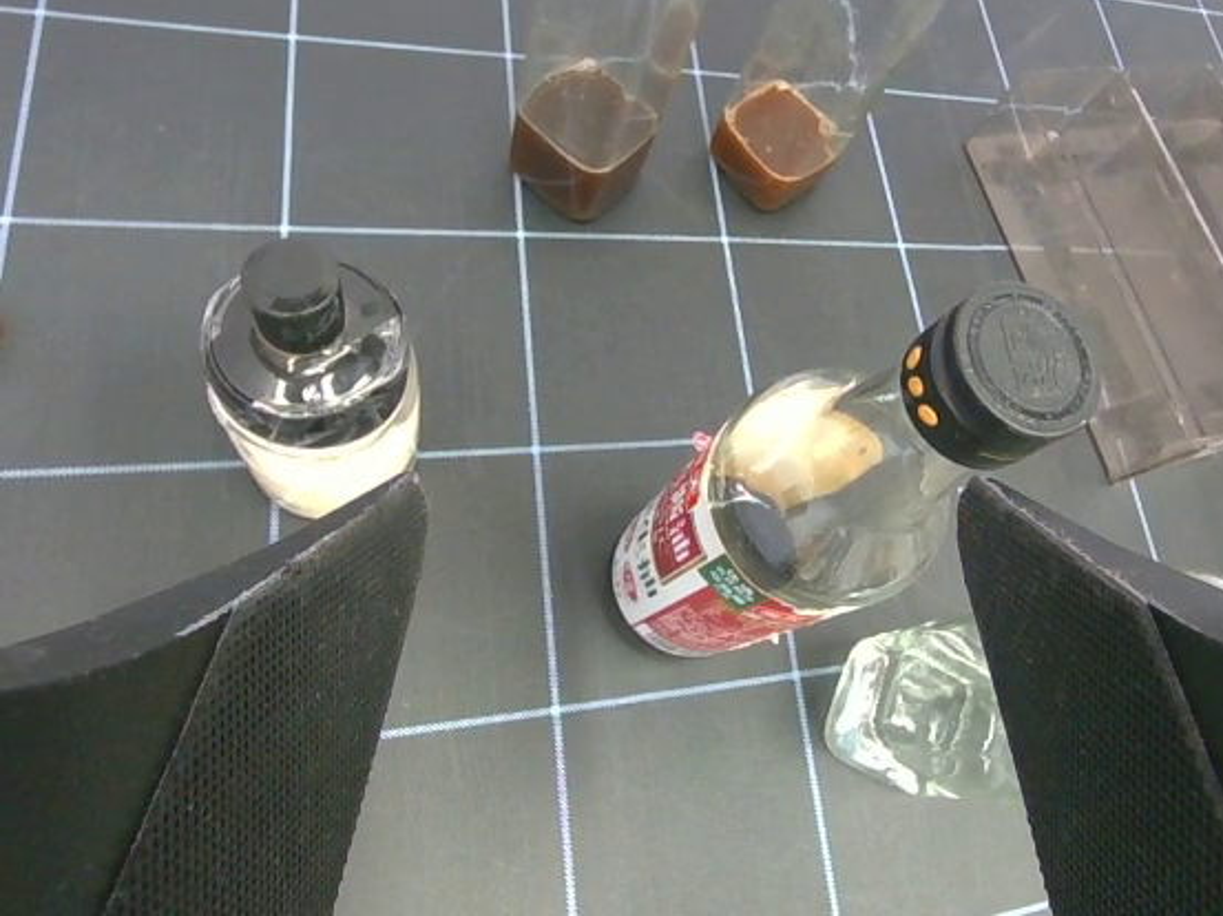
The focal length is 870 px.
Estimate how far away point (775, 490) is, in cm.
21.3
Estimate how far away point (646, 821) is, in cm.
33.7
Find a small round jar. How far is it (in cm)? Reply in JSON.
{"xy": [310, 375], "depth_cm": 24.9}
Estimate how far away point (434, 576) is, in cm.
34.8
